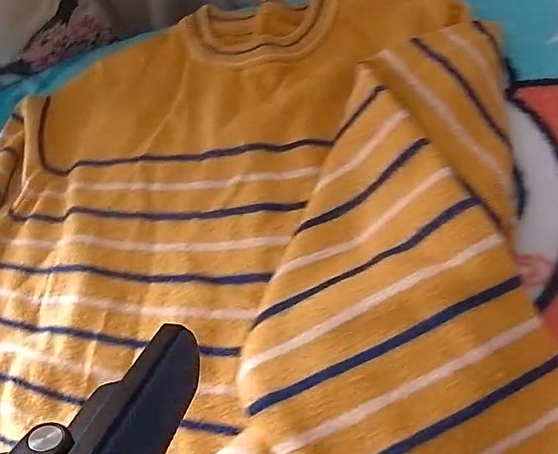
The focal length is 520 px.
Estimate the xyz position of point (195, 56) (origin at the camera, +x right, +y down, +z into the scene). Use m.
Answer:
(-0.069, -0.130, 0.388)

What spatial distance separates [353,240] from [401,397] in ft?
0.270

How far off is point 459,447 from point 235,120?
236mm

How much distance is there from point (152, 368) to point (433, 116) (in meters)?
0.208

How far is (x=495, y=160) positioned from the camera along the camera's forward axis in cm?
23.9

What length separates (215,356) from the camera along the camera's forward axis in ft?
0.853

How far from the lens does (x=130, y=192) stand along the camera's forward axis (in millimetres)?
333

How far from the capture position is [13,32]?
415mm

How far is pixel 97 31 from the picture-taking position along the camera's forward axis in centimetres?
48.4

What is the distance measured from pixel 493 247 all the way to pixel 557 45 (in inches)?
7.04

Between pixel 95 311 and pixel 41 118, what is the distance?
0.199m

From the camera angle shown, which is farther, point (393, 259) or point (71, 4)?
point (71, 4)

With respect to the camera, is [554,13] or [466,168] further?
[554,13]

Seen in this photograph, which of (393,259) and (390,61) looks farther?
(390,61)

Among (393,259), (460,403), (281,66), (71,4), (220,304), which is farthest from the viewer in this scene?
(71,4)

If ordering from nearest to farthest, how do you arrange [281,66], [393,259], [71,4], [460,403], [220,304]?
1. [460,403]
2. [393,259]
3. [220,304]
4. [281,66]
5. [71,4]

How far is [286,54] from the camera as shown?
0.346 metres

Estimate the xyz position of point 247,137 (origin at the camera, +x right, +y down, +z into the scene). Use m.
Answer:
(-0.021, -0.055, 0.319)

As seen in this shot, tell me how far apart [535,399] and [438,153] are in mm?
124

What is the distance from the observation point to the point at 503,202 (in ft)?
0.750

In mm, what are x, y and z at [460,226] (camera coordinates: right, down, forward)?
(79, 0, 218)

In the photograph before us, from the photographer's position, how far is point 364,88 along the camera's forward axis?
0.276 metres

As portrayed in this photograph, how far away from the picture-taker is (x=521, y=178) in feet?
0.844
